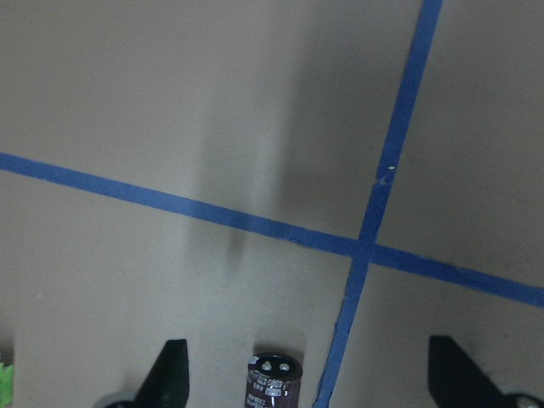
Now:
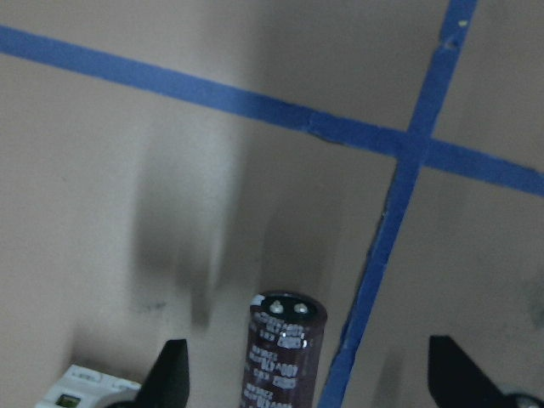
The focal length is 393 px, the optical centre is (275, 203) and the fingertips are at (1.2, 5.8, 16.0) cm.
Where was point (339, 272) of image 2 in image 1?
[314, 340]
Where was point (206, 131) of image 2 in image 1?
[219, 240]
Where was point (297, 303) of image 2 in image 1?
[282, 363]
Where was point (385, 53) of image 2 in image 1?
[338, 188]
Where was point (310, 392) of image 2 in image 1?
out of view
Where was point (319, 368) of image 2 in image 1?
out of view
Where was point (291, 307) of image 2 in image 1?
[278, 366]
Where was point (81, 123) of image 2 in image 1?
[135, 235]
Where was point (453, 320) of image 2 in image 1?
[402, 377]
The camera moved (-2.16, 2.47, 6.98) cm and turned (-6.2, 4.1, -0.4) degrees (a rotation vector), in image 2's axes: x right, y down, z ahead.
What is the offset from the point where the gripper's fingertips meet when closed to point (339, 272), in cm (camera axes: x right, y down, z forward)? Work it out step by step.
Same point in image 1: (314, 340)
Lens distortion: small
With the camera's turn undone = (314, 340) rotated by (6.2, -4.1, 0.4) degrees = (284, 294)
Shift in x = 284 - 339 = -55 px
Pixels from centre = 284 - 275 = 9 px
Depth = (focal length · move right - pixels from centre · move ahead) / shift = (393 · (-2.16) - 9 · 6.98) / (-55) = (-848.88 - 62.82) / (-55) = -911.7 / (-55) = 16.6 cm
Right of the camera = (x - centre x) · depth / focal length = (339 - 275) · 16.6 / 393 = 2.7 cm
Down from the camera = (y - centre y) · depth / focal length = (272 - 203) · 16.6 / 393 = 2.9 cm
Offset = (right, down, depth) - fingertips = (2.7, 2.9, 16.6) - (1.2, 5.8, 16.0) = (1.5, -2.9, 0.6) cm
Between the fingers? no
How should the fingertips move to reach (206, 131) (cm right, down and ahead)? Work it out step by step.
Same point in image 1: (219, 240)
Lens distortion: small
With the camera's turn undone = (219, 240) rotated by (6.2, -4.1, 0.4) degrees = (190, 197)
Shift in y = 197 - 131 = 66 px
Pixels from centre = 197 - 203 = -6 px
Depth = (focal length · move down - pixels from centre · move ahead) / shift = (393 · 2.47 - (-6) · 6.98) / 66 = (970.71 - (-41.88)) / 66 = 1012.59 / 66 = 15.3 cm
Right of the camera = (x - centre x) · depth / focal length = (206 - 275) · 15.3 / 393 = -2.7 cm
Down from the camera = (y - centre y) · depth / focal length = (131 - 203) · 15.3 / 393 = -2.8 cm
Offset = (right, down, depth) - fingertips = (-2.7, -2.8, 15.3) - (1.2, 5.8, 16.0) = (-3.9, -8.6, -0.7) cm
Between the fingers? no
